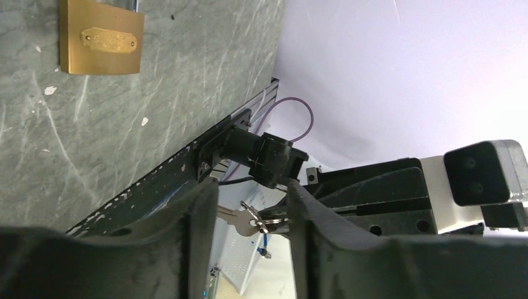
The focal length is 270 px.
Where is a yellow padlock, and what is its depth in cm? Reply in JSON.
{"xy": [99, 27], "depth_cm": 19.1}
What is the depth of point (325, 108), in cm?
71.3
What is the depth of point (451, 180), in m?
0.199
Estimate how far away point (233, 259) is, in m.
0.764
